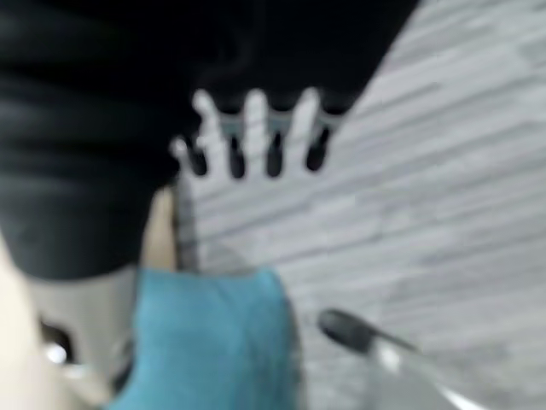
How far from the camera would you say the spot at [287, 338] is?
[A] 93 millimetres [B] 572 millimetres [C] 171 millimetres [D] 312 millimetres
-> [B] 572 millimetres
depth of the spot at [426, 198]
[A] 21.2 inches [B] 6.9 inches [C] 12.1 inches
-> [A] 21.2 inches
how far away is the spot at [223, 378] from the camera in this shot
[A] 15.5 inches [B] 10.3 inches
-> [A] 15.5 inches
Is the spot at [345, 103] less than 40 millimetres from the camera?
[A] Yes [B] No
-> [B] No
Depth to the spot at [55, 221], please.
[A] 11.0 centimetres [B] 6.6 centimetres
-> [B] 6.6 centimetres
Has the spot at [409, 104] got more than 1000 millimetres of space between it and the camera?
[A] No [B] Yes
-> [A] No
